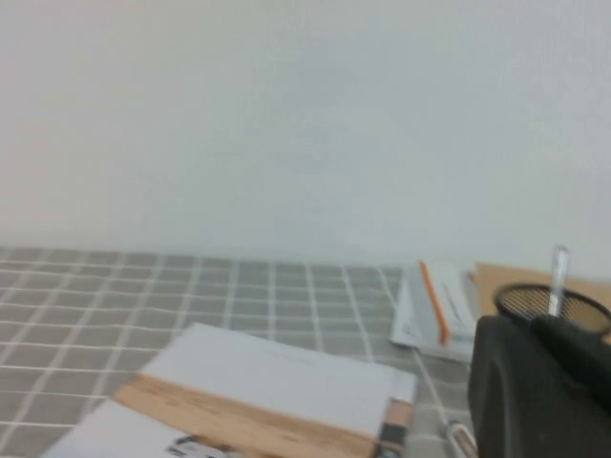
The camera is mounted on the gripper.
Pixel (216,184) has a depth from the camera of 75.5 centimetres.
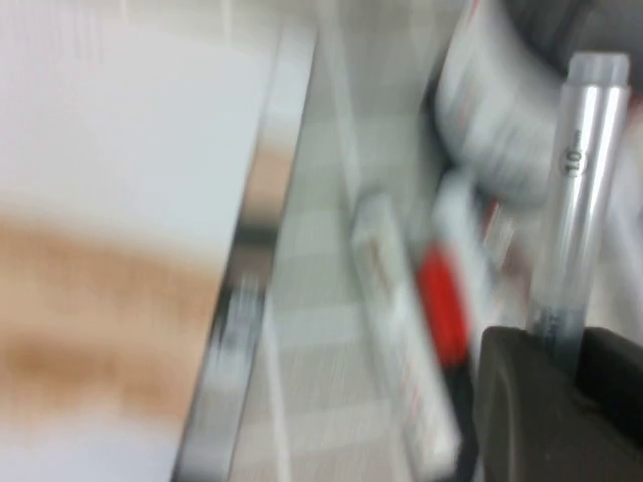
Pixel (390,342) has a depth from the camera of 26.3 centimetres.
